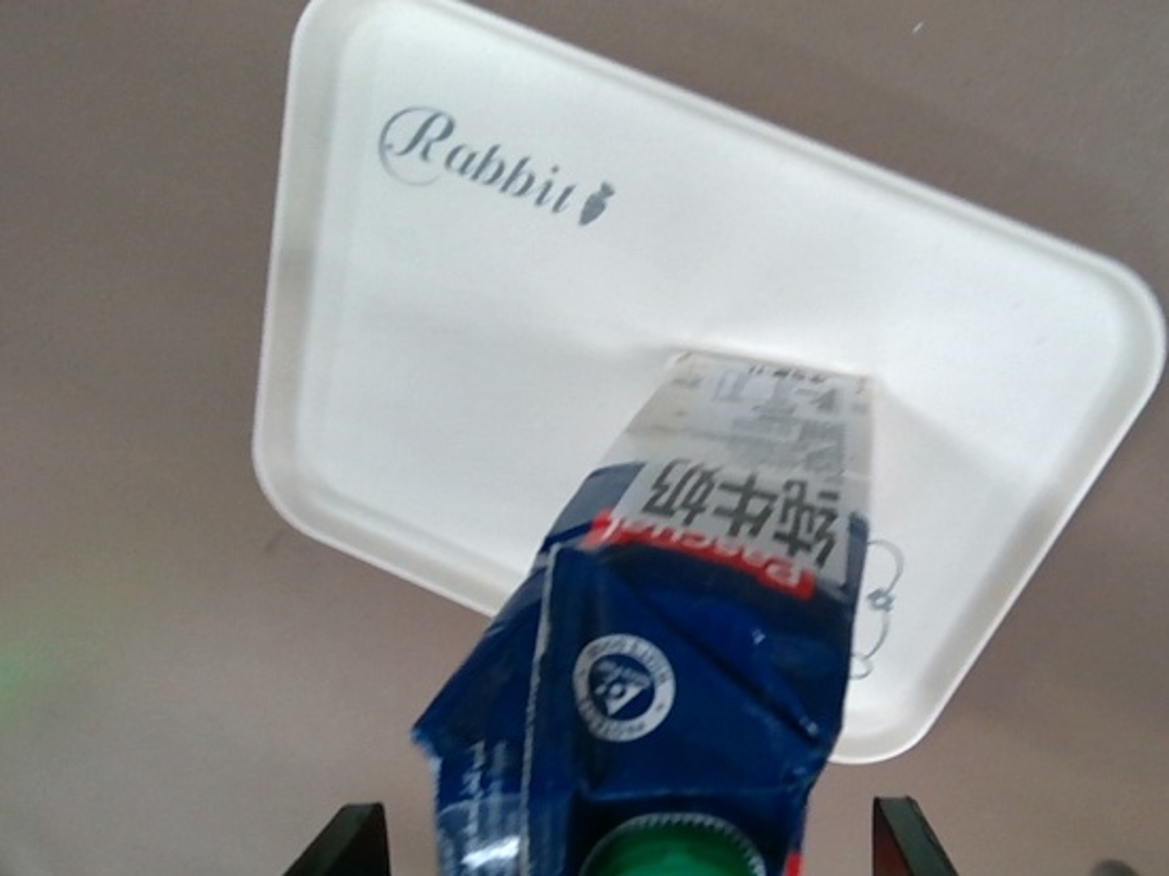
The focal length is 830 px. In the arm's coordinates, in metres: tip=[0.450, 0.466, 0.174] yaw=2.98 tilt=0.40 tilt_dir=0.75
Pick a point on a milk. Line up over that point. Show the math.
Milk: at (683, 745)
Where the gripper would land: (630, 813)
Offset right in the image: about 0.015 m
Offset up in the image: about 0.033 m
Image right, in the arm's axes = (cos(yaw), sin(yaw)) = (cos(2.98), sin(2.98)) = (-0.987, 0.161)
Image up, in the arm's axes = (-sin(yaw), cos(yaw)) = (-0.161, -0.987)
Move = offset right * image right + offset up * image up = 0.015 * (-0.987, 0.161) + 0.033 * (-0.161, -0.987) = (-0.020, -0.030) m
Target = tip + move = (0.450, 0.466) + (-0.020, -0.030) = (0.430, 0.436) m
Distance to move = sqrt((-0.020)^2 + (-0.030)^2) = 0.036 m
Lined up already (within 0.02 m)? 0.036 >= 0.02, so no
